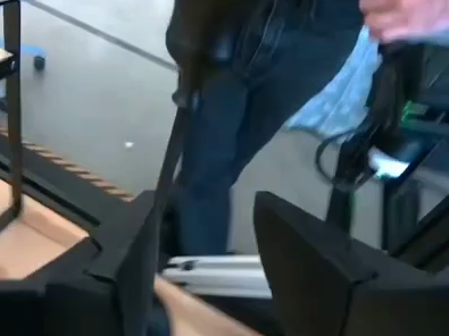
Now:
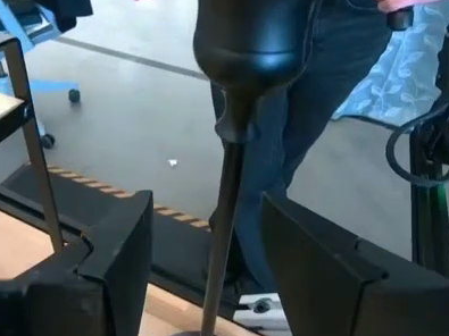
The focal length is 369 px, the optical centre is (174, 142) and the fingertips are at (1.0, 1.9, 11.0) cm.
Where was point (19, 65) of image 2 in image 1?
[16, 23]
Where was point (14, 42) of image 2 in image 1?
[15, 2]
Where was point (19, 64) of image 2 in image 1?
[17, 22]
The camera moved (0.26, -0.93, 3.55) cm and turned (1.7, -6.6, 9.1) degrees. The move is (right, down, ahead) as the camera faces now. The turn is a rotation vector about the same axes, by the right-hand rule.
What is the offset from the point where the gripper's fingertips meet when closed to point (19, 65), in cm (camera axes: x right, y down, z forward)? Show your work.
Match in image 1: (16, 23)
Lens distortion: small
With the camera's turn undone = (16, 23) rotated by (-1.7, 6.6, -9.1) degrees = (50, 62)
Disparity in x = 50 − 19 = 31 px
Pixels from centre = 50 − 174 = -124 px
Depth = (focal length × move right − pixels from centre × move ahead) ÷ disparity = (369 × 0.26 − (-124) × 3.55) ÷ 31 = (95.94 − (-440.2)) ÷ 31 = 536.14 ÷ 31 = 17.3 cm
Right of the camera = (x − centre x) × depth ÷ focal length = (19 − 174) × 17.3 ÷ 369 = -7.3 cm
Down from the camera = (y − centre y) × depth ÷ focal length = (65 − 142) × 17.3 ÷ 369 = -3.6 cm
Offset = (right, down, depth) − fingertips = (-7.3, -3.6, 17.3) − (1.0, 1.9, 11.0) = (-8.3, -5.5, 6.3) cm
Between the fingers? no
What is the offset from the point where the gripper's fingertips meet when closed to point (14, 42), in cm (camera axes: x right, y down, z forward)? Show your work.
Match in image 1: (15, 2)
Lens distortion: small
With the camera's turn undone = (15, 2) rotated by (-1.7, 6.6, -9.1) degrees = (46, 42)
Disparity in x = 46 − 14 = 32 px
Pixels from centre = 46 − 174 = -128 px
Depth = (focal length × move right − pixels from centre × move ahead) ÷ disparity = (369 × 0.26 − (-128) × 3.55) ÷ 32 = (95.94 − (-454.4)) ÷ 32 = 550.34 ÷ 32 = 17.2 cm
Right of the camera = (x − centre x) × depth ÷ focal length = (14 − 174) × 17.2 ÷ 369 = -7.5 cm
Down from the camera = (y − centre y) × depth ÷ focal length = (42 − 142) × 17.2 ÷ 369 = -4.7 cm
Offset = (right, down, depth) − fingertips = (-7.5, -4.7, 17.2) − (1.0, 1.9, 11.0) = (-8.5, -6.6, 6.2) cm
Between the fingers? no
